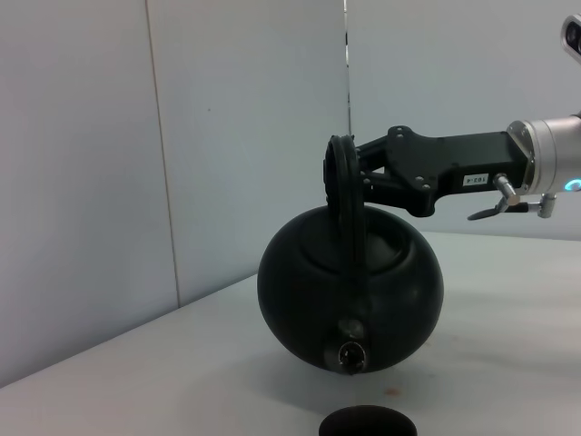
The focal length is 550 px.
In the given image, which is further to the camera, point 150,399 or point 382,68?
point 382,68

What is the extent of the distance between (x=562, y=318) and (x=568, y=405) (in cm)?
15.8

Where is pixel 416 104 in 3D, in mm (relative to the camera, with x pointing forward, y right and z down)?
(840, 199, -176)

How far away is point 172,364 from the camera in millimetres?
467

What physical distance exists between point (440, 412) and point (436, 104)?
1.848 ft

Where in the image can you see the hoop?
[343, 196]

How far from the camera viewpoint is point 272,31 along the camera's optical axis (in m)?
0.727

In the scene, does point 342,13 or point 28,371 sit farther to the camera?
point 342,13

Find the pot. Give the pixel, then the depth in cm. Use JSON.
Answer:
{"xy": [351, 295], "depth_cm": 33.2}

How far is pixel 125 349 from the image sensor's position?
1.672 feet

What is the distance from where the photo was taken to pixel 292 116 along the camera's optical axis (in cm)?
77.4

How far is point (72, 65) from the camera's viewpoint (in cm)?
49.8

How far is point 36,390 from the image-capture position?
0.441m

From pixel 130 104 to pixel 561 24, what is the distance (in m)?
0.552

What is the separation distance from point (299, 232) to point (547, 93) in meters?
0.535

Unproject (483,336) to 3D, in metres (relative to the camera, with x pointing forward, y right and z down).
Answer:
(0.473, 0.169, 0.099)

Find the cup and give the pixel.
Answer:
(369, 423)

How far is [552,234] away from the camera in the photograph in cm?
78.0

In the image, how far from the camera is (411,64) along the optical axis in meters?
0.830
